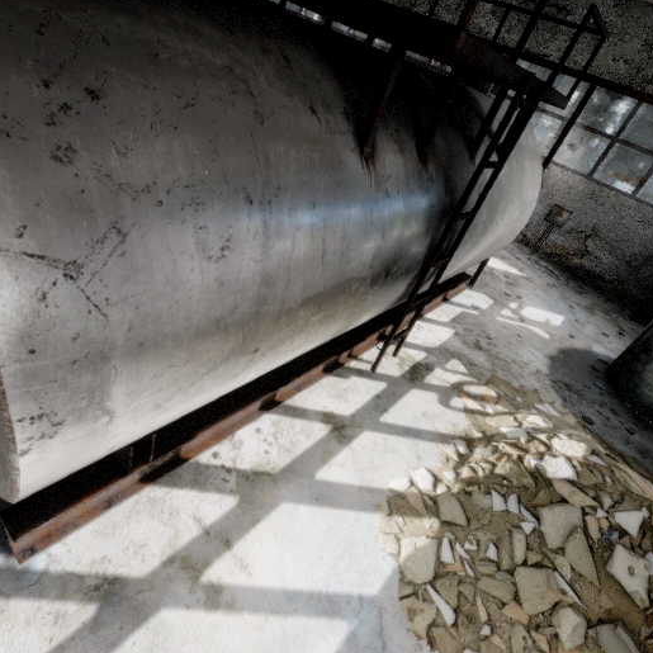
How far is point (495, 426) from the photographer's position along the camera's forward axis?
19.0 ft

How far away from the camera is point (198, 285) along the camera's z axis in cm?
223

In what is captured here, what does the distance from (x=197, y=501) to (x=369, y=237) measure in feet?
9.40

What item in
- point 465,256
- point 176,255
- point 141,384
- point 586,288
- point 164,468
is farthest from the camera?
point 586,288

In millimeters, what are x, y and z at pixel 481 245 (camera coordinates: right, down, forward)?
(2450, -1291, 6432)

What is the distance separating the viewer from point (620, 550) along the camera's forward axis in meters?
4.13

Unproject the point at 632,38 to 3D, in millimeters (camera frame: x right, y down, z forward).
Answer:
(8391, -7915, 11079)

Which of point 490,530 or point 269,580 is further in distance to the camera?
point 490,530

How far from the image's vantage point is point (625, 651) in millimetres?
3688

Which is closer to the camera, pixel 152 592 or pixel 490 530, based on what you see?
pixel 152 592

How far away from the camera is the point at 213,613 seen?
10.4 feet

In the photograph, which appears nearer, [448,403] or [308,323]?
[308,323]

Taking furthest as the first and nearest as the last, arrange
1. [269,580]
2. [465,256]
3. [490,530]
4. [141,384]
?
[465,256]
[490,530]
[269,580]
[141,384]

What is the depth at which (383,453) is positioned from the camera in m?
4.92

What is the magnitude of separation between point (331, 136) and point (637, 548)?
4909mm

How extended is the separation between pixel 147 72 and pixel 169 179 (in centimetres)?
52

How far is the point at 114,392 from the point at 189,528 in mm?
2026

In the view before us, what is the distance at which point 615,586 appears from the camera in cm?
395

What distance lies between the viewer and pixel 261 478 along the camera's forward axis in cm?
415

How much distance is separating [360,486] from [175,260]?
337cm

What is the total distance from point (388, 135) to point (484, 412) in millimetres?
4344

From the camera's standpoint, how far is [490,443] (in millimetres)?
5382

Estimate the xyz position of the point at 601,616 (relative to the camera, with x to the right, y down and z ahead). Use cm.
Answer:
(254, 268, 382)
